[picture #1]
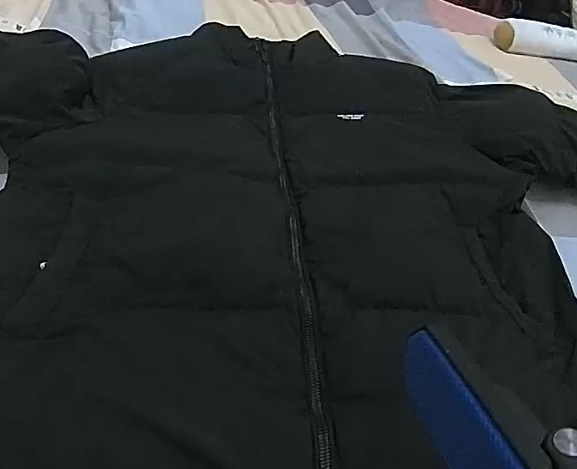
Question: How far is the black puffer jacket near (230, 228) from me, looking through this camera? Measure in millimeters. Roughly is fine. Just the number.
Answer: 440

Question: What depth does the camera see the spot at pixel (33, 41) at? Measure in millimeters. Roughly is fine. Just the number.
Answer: 551

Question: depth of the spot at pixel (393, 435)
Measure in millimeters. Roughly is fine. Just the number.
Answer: 318

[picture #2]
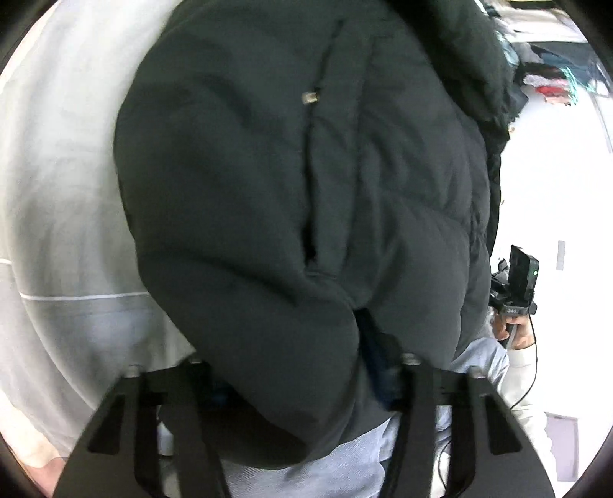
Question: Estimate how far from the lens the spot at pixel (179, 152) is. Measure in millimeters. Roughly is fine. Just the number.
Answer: 74

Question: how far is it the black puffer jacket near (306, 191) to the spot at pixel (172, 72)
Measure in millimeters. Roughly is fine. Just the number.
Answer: 88

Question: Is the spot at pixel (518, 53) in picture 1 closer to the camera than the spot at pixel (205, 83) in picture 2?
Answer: no

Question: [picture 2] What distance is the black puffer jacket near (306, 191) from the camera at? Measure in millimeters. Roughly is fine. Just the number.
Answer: 106

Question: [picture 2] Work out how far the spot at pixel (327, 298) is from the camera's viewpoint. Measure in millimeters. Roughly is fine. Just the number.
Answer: 99

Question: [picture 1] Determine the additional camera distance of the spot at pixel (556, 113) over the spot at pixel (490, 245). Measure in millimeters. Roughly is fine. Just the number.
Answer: 132

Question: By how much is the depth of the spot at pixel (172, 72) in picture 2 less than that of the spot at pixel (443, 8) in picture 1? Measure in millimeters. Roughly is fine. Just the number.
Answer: 1054

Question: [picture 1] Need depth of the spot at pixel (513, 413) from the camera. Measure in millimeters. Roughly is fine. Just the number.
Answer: 85

